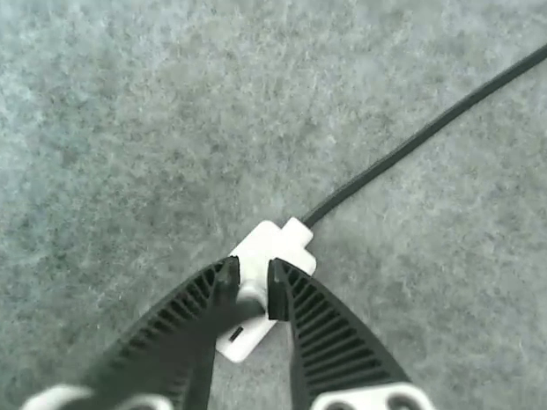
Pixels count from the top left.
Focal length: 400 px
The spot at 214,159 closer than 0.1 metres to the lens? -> No
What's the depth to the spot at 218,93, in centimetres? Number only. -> 16.2
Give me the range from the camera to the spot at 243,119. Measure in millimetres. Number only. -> 162
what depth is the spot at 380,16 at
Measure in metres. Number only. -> 0.163
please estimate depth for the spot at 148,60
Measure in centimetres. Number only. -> 16.2
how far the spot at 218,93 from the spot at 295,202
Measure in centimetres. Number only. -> 5.4
